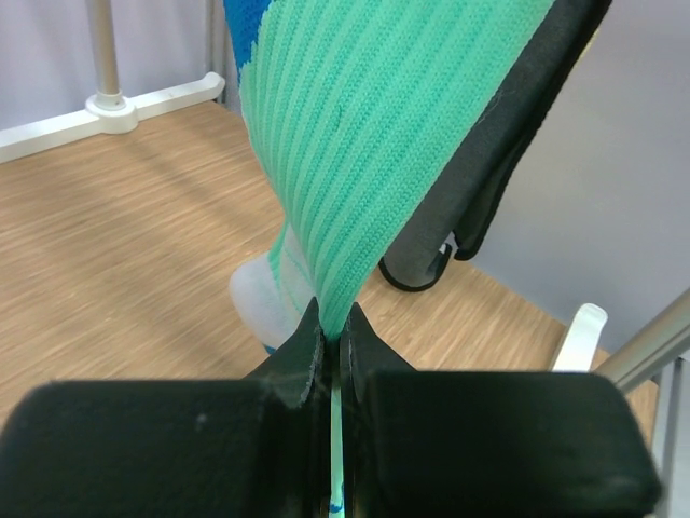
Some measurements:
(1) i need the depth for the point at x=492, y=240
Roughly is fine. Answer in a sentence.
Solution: In camera coordinates, the point at x=492, y=240 has a depth of 53 centimetres.
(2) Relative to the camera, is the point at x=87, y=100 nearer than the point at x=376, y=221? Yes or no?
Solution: No.
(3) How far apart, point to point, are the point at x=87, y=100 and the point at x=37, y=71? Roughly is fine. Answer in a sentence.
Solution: The real-world distance between the point at x=87, y=100 and the point at x=37, y=71 is approximately 6 centimetres.
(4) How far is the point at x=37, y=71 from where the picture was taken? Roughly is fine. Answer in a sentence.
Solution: Relative to the camera, the point at x=37, y=71 sits at a depth of 48 centimetres.
